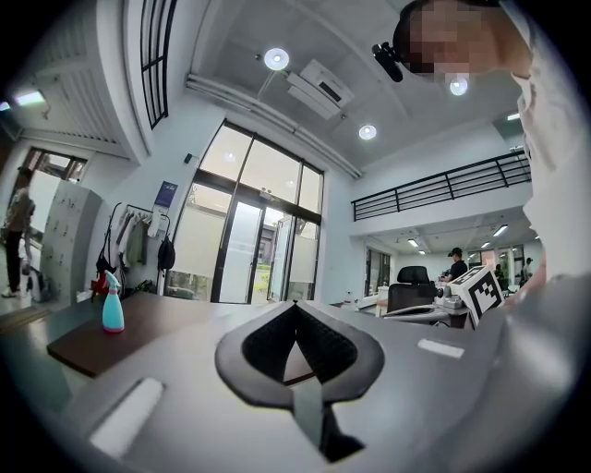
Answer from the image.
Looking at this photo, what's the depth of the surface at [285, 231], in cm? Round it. 369 centimeters
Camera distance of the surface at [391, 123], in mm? 3010 millimeters
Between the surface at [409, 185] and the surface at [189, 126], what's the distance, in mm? 5593 millimeters
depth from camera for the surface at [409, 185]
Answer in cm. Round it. 316 centimeters
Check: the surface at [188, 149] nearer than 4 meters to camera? yes
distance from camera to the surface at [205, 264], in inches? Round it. 93 inches
